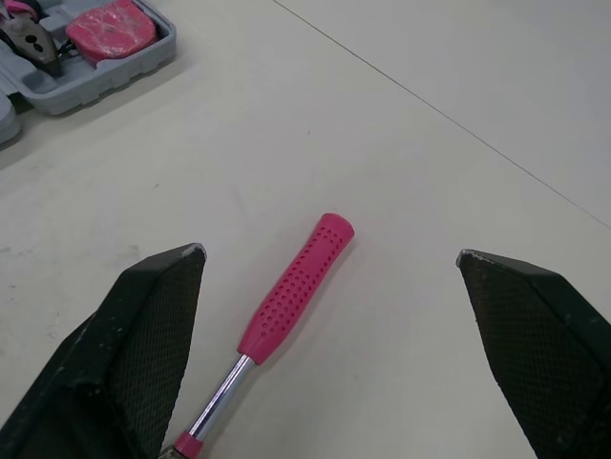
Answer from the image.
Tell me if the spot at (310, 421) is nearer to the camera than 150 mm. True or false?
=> false
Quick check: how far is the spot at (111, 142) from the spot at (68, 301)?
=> 113 mm
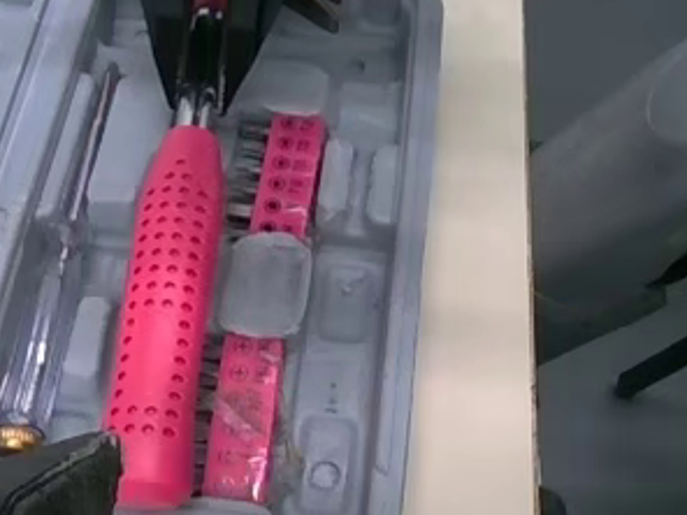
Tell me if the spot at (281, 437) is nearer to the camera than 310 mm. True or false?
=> true
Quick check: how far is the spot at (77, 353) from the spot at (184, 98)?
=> 77 mm
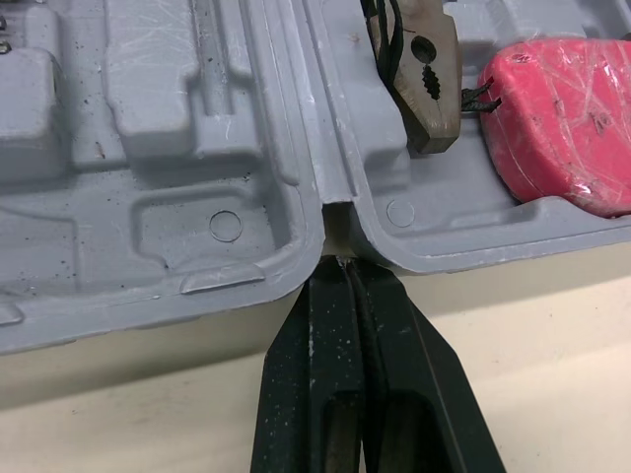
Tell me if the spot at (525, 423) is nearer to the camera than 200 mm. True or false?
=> true
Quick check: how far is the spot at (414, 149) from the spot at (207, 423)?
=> 86 mm
